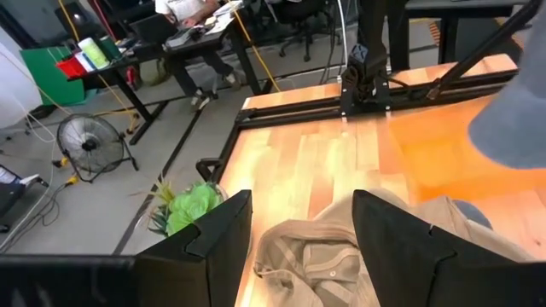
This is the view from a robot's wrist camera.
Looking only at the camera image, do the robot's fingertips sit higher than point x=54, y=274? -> yes
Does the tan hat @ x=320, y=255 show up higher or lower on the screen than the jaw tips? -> lower
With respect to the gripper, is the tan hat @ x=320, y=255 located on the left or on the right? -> right
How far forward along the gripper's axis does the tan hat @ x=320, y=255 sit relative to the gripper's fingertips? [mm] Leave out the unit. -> 264
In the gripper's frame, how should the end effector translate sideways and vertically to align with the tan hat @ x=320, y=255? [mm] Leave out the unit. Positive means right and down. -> (60, 243)
